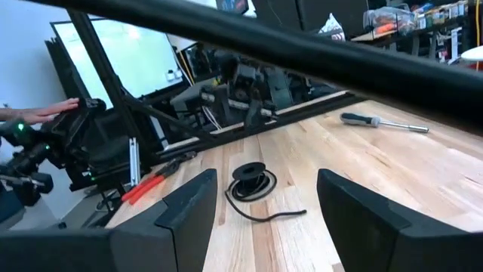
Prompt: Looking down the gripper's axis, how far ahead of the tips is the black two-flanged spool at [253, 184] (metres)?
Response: 0.298 m.

